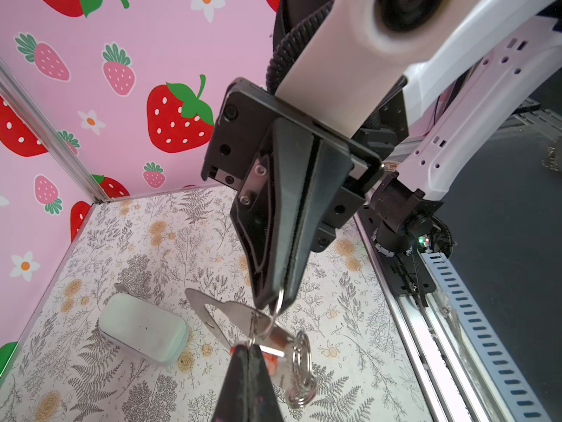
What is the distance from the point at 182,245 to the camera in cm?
53.3

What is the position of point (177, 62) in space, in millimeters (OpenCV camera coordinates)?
(-228, -299, 498)

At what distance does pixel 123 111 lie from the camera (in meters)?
0.54

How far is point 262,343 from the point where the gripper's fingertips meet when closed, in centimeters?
1.0

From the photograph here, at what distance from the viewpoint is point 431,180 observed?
0.36m

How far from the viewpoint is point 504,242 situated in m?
0.50

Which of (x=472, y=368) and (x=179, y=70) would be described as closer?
(x=472, y=368)

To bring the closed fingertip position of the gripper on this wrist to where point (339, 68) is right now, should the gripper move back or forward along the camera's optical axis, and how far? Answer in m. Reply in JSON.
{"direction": "forward", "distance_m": 0.032}

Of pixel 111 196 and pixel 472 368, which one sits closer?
pixel 472 368

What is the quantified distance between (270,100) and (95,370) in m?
0.51

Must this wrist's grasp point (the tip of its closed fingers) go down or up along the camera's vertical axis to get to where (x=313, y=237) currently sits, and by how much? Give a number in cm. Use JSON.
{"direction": "up", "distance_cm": 4.4}

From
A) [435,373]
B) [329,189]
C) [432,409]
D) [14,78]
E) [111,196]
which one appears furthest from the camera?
[111,196]

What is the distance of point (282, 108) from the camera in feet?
0.42

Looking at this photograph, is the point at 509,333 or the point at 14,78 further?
the point at 14,78

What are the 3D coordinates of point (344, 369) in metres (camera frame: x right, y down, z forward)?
(0.095, 0.228, 0.369)

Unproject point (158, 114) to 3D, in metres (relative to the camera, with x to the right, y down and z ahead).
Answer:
(-0.309, -0.225, 0.561)

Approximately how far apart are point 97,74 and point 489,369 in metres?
0.86

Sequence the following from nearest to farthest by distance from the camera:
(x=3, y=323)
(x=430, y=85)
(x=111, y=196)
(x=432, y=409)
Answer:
(x=430, y=85), (x=432, y=409), (x=3, y=323), (x=111, y=196)

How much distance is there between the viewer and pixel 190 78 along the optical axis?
0.52 meters

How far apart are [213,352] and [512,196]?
2.216 ft

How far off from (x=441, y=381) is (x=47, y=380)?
64.4 cm

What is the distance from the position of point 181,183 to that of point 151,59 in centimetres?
32.0

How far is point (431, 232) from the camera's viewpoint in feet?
1.72

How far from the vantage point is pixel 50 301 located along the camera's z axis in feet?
1.48

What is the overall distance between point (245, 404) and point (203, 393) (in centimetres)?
37.5

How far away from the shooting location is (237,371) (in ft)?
0.24

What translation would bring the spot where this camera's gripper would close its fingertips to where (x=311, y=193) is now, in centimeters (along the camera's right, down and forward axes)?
(2.7, -6.2, 2.1)
